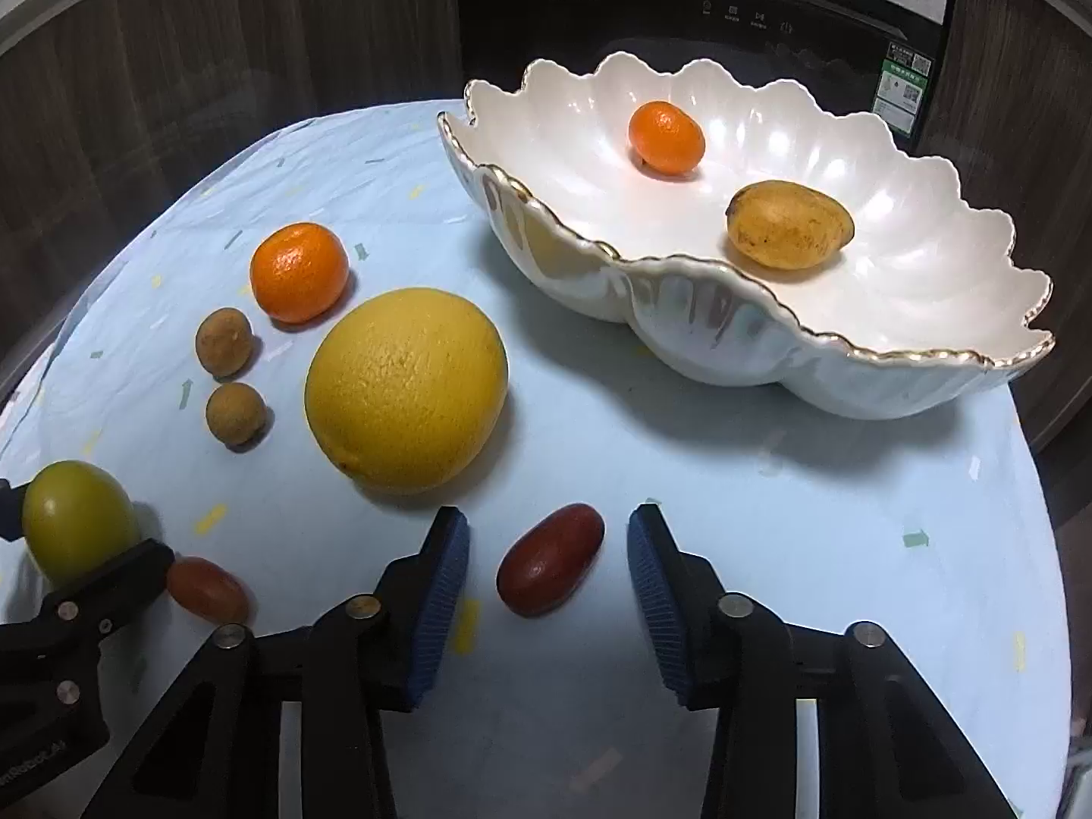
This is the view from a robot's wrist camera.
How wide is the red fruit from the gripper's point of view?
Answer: 1.9 cm.
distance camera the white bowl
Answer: 10.3 cm.
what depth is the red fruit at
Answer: 10.6 cm.
